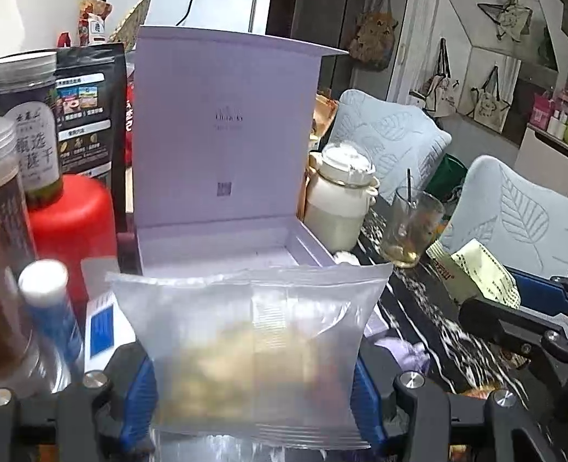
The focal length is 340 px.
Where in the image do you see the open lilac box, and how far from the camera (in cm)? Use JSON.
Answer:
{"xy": [224, 240], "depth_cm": 44.6}

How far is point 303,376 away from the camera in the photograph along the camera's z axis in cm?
9.0

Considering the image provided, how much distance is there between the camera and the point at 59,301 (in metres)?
0.173

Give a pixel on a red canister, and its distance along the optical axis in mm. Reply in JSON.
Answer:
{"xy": [71, 224], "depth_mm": 218}

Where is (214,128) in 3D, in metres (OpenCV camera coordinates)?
(-0.078, -0.117, 0.366)

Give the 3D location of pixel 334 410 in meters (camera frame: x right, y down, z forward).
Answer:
(0.017, 0.056, 0.095)

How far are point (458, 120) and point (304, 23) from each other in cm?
213.0

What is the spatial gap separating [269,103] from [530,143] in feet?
5.726

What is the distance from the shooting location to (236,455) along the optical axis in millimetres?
235

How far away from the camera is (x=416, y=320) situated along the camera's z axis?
0.424 m

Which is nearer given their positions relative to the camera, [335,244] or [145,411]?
[145,411]

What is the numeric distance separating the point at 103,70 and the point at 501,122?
9.183 ft

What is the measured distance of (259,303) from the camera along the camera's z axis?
0.309 feet

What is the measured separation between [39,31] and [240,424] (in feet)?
2.562

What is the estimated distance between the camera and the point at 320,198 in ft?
1.531

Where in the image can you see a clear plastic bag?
[251,344]

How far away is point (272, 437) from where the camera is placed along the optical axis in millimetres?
96

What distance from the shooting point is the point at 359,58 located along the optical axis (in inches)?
84.73

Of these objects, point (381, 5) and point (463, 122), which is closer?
point (381, 5)

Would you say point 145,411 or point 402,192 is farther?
point 402,192

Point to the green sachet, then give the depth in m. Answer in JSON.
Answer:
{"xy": [478, 273], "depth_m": 0.149}
